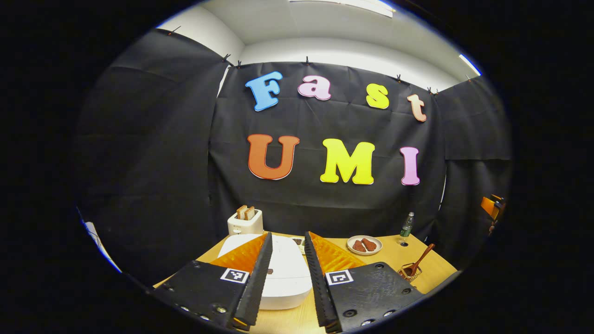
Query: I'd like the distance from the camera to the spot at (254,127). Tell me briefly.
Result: The spot at (254,127) sits 86.5 centimetres from the camera.
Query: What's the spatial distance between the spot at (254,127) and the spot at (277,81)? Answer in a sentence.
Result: The distance separating the spot at (254,127) and the spot at (277,81) is roughly 41.5 centimetres.
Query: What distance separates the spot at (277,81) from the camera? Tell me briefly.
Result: The depth at the spot at (277,81) is 86.3 centimetres.
